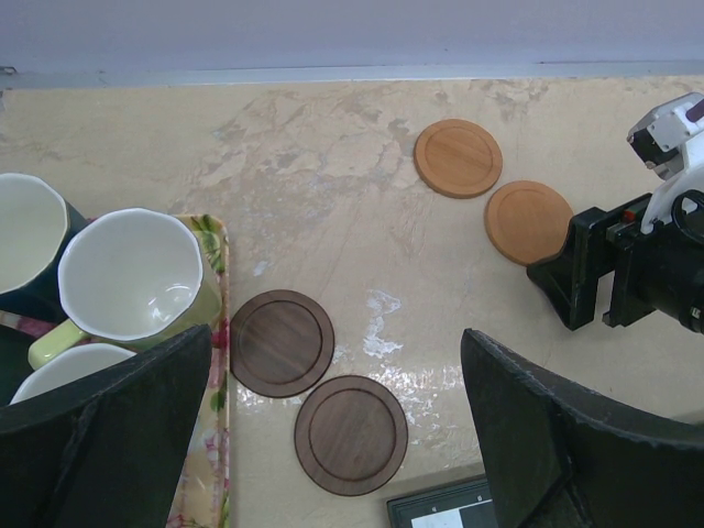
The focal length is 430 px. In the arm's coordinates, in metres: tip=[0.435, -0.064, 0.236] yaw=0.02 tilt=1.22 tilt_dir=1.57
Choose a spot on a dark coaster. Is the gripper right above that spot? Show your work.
Dark coaster: at (282, 345)
Going straight down, the gripper lands at: (331, 394)
Offset right in the picture ≈ -0.041 m
Offset up in the picture ≈ 0.039 m
Picture right, in the arm's axes = (cos(yaw), sin(yaw)) = (cos(0.02), sin(0.02)) = (1.000, 0.020)
Picture up, in the arm's axes = (-sin(yaw), cos(yaw)) = (-0.020, 1.000)
Move = offset right · picture right + offset up · picture up = -0.041 · (1.000, 0.020) + 0.039 · (-0.020, 1.000) = (-0.042, 0.038) m
Goal = tip + move = (0.435, -0.064) + (-0.042, 0.038) = (0.393, -0.026) m
Distance to move = √((-0.042)² + 0.038²) = 0.057 m
Lined up (within 0.02 m)? 0.057 ≥ 0.02, so no
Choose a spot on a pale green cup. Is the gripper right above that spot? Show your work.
Pale green cup: at (138, 283)
Going straight down, the gripper lands at: (331, 394)
Offset right in the picture ≈ -0.146 m
Offset up in the picture ≈ 0.074 m
Picture right, in the arm's axes = (cos(yaw), sin(yaw)) = (cos(0.02), sin(0.02)) = (1.000, 0.020)
Picture up, in the arm's axes = (-sin(yaw), cos(yaw)) = (-0.020, 1.000)
Move = offset right · picture right + offset up · picture up = -0.146 · (1.000, 0.020) + 0.074 · (-0.020, 1.000) = (-0.147, 0.071) m
Goal = tip + move = (0.435, -0.064) + (-0.147, 0.071) = (0.288, 0.007) m
Distance to move = √((-0.147)² + 0.071²) = 0.163 m
Lined up (within 0.02 m)? 0.163 ≥ 0.02, so no
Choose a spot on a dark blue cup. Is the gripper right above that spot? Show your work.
Dark blue cup: at (40, 222)
Going straight down, the gripper lands at: (331, 394)
Offset right in the picture ≈ -0.187 m
Offset up in the picture ≈ 0.094 m
Picture right, in the arm's axes = (cos(yaw), sin(yaw)) = (cos(0.02), sin(0.02)) = (1.000, 0.020)
Picture up, in the arm's axes = (-sin(yaw), cos(yaw)) = (-0.020, 1.000)
Move = offset right · picture right + offset up · picture up = -0.187 · (1.000, 0.020) + 0.094 · (-0.020, 1.000) = (-0.189, 0.090) m
Goal = tip + move = (0.435, -0.064) + (-0.189, 0.090) = (0.246, 0.026) m
Distance to move = √((-0.189)² + 0.090²) = 0.209 m
Lined up (within 0.02 m)? 0.209 ≥ 0.02, so no
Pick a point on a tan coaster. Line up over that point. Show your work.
Tan coaster: at (458, 158)
Going straight down, the gripper lands at: (331, 394)
Offset right in the picture ≈ 0.122 m
Offset up in the picture ≈ 0.229 m
Picture right, in the arm's axes = (cos(yaw), sin(yaw)) = (cos(0.02), sin(0.02)) = (1.000, 0.020)
Picture up, in the arm's axes = (-sin(yaw), cos(yaw)) = (-0.020, 1.000)
Move = offset right · picture right + offset up · picture up = 0.122 · (1.000, 0.020) + 0.229 · (-0.020, 1.000) = (0.117, 0.231) m
Goal = tip + move = (0.435, -0.064) + (0.117, 0.231) = (0.552, 0.167) m
Distance to move = √(0.117² + 0.231²) = 0.259 m
Lined up before moving (within 0.02 m)? 0.259 ≥ 0.02, so no
